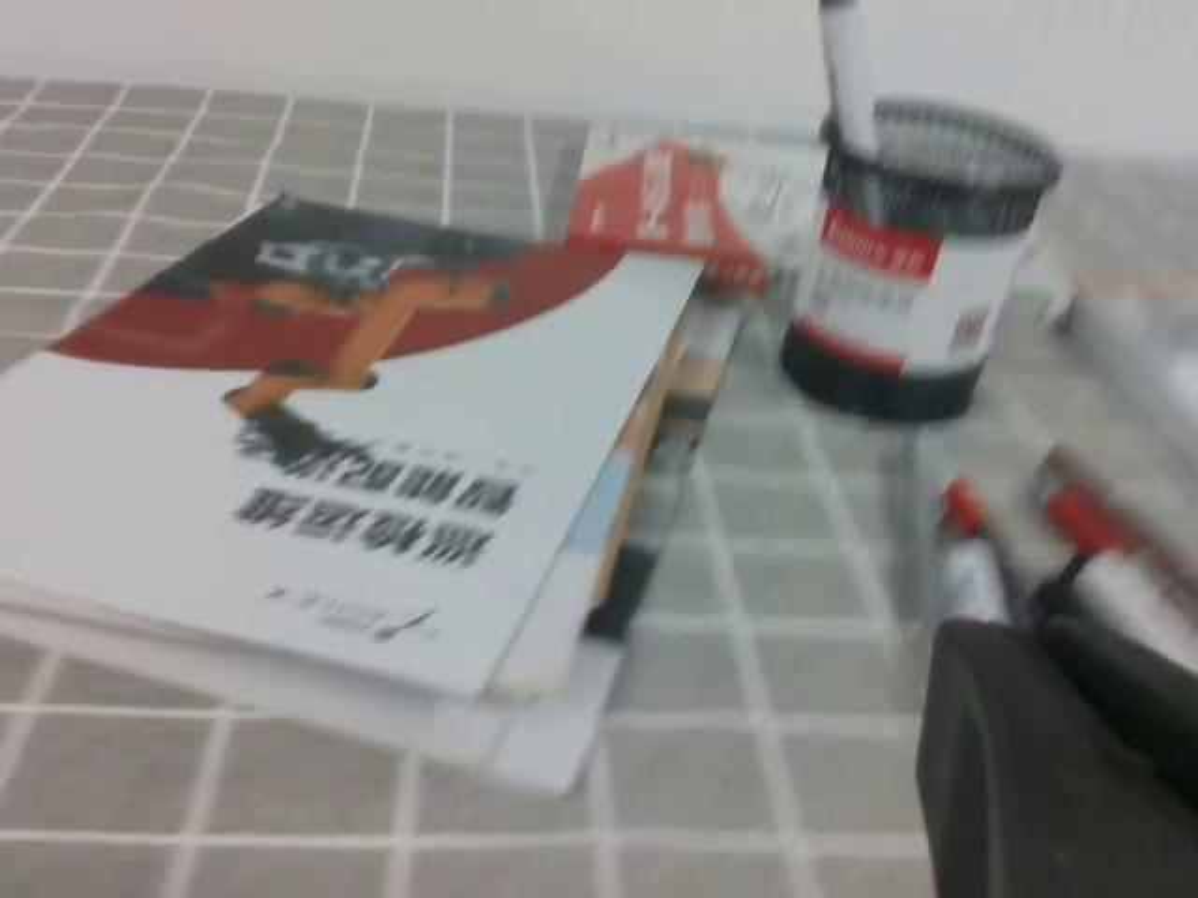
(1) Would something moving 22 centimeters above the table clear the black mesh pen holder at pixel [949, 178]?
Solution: yes
